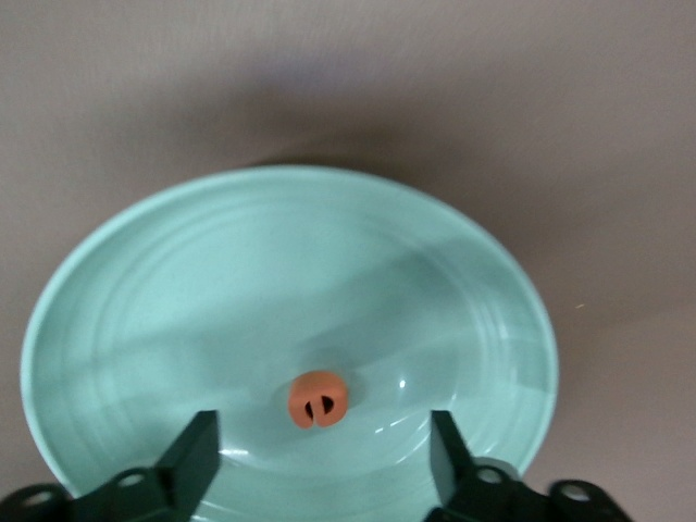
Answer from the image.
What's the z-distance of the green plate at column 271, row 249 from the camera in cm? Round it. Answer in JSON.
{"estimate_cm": 15}
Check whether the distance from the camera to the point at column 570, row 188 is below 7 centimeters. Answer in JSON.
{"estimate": false}
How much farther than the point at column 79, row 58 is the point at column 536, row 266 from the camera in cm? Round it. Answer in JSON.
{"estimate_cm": 4}
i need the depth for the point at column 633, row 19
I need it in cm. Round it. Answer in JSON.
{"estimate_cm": 14}
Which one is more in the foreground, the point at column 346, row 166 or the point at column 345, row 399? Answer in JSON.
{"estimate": "point at column 346, row 166"}
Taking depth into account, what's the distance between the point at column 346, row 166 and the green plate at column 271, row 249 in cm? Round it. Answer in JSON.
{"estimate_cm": 4}
